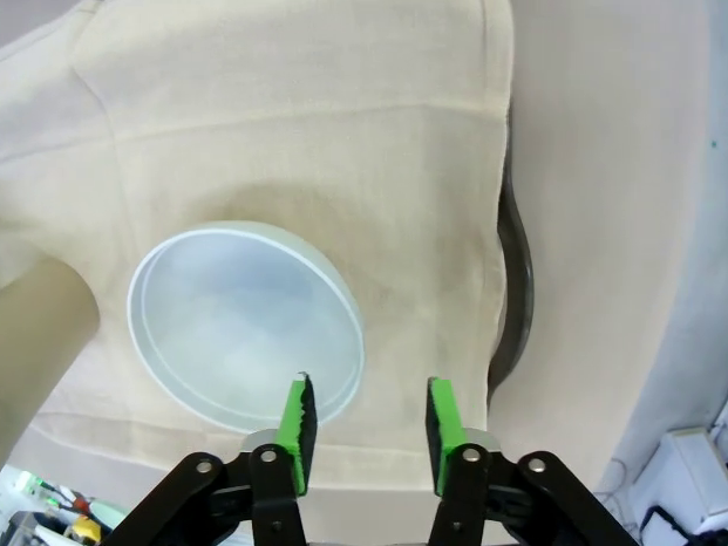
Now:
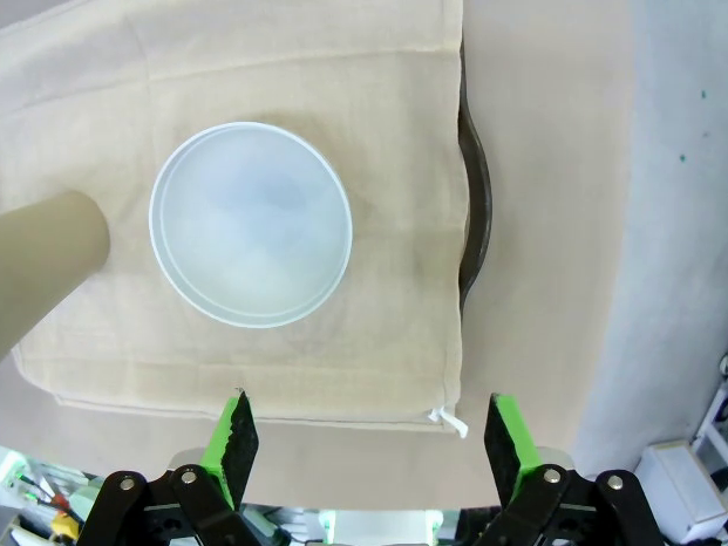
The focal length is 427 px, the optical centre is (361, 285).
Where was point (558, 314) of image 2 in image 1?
[592, 389]
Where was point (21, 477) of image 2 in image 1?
[42, 484]
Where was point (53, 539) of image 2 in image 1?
[76, 539]
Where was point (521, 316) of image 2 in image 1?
[552, 393]
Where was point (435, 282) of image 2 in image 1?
[460, 367]
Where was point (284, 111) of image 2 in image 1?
[279, 181]
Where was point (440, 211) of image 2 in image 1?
[469, 295]
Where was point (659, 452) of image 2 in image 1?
[677, 439]
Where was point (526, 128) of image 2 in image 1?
[579, 197]
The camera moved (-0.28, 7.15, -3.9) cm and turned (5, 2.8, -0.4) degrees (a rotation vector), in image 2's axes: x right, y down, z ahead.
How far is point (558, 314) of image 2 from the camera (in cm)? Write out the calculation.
In image 1: (592, 389)
Lens distortion: too large to triangulate
Depth ≈ 29.1 cm
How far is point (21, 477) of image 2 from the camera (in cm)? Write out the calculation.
In image 1: (42, 484)
Lens distortion: too large to triangulate
Depth ≈ 61.5 cm
